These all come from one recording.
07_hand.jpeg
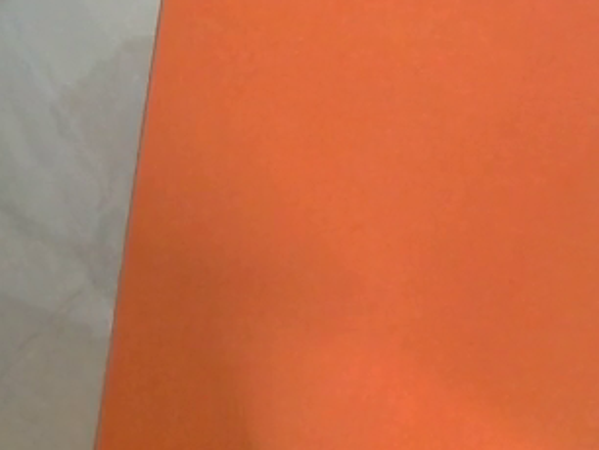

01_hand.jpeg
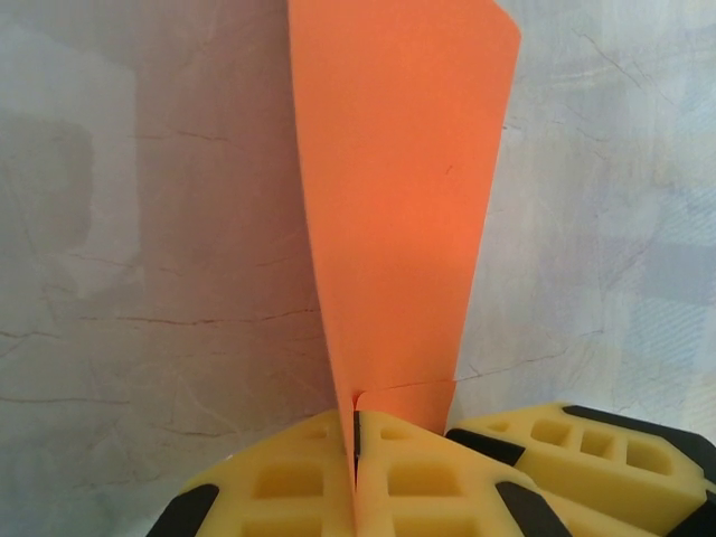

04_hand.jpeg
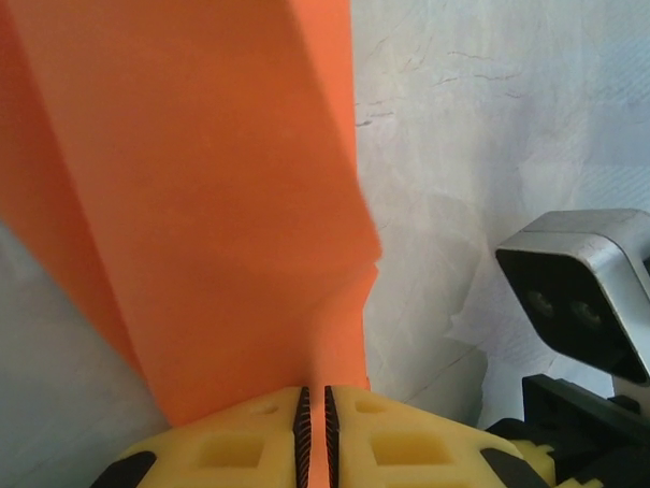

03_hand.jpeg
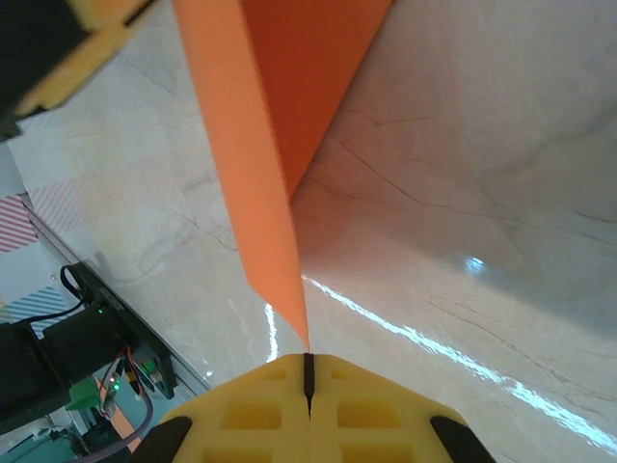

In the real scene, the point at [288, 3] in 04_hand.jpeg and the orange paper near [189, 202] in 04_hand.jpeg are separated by 3.7 centimetres, point to point.
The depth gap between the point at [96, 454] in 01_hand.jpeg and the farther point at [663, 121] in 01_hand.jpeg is 14.1 centimetres.
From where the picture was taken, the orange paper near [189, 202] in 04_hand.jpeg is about 6.6 centimetres away.
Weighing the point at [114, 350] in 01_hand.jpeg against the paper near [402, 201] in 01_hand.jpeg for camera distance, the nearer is the point at [114, 350] in 01_hand.jpeg.
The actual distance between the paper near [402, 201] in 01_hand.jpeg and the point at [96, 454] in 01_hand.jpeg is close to 8.3 centimetres.
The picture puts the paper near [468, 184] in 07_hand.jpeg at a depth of 9.6 centimetres.
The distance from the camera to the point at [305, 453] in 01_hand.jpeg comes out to 7.1 centimetres.
